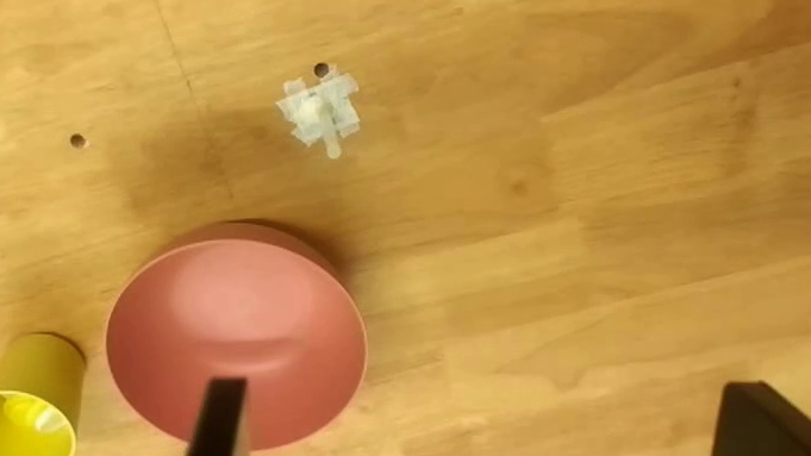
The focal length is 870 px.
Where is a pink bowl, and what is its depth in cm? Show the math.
Position in the image: (234, 310)
Endpoints: (136, 409), (335, 276)
Span in the image = sqrt((335 - 136)**2 + (409 - 276)**2) = 239 px
Real span ~ 16.4 cm
Depth = focal length * real span / span in the image = 870 * 16.4 / 239 = 59.7 cm
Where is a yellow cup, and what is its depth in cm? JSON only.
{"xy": [17, 423], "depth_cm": 62.0}
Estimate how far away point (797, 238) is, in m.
0.592
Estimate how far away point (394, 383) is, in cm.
66.0
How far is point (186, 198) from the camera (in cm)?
57.4
